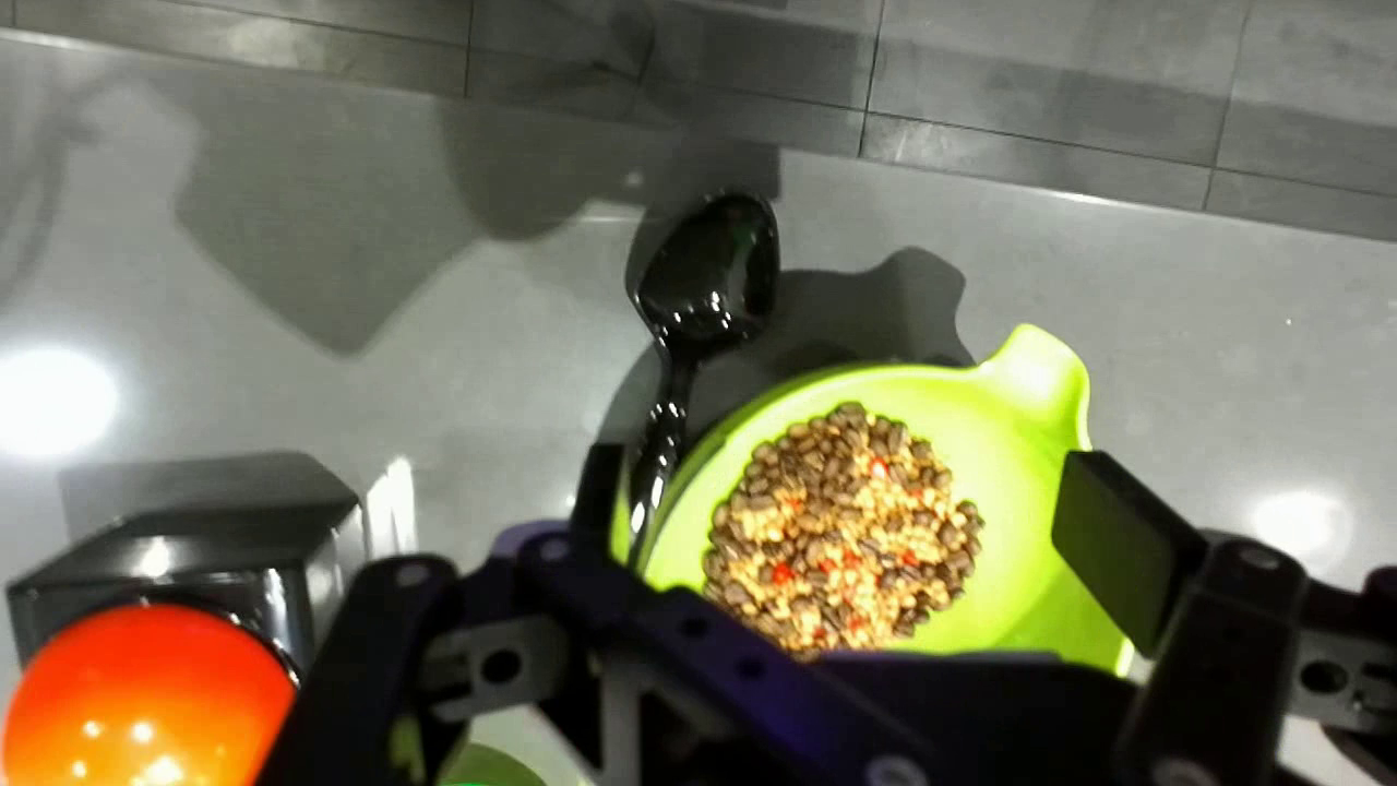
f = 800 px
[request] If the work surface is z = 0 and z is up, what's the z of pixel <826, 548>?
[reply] 1.6 cm.
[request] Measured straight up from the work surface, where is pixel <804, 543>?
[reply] 1.6 cm.
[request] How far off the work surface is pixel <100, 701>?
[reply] 10.4 cm.
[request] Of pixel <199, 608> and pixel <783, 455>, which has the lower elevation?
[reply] Pixel <783, 455>.
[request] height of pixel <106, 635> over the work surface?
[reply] 8.9 cm.
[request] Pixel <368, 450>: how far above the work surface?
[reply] 0.0 cm.
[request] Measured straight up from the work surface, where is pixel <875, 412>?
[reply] 2.0 cm.
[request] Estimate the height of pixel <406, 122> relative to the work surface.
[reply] 0.0 cm.
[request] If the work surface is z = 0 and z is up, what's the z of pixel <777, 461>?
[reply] 1.7 cm.
